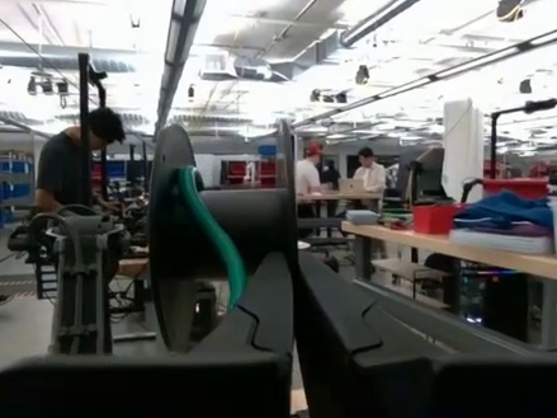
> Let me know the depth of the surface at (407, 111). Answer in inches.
221.3
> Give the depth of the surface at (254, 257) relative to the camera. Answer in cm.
12.2
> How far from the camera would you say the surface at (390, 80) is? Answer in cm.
551.3
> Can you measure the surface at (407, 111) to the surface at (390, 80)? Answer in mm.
473
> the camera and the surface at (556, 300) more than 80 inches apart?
Yes.
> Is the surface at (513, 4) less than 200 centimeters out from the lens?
No.
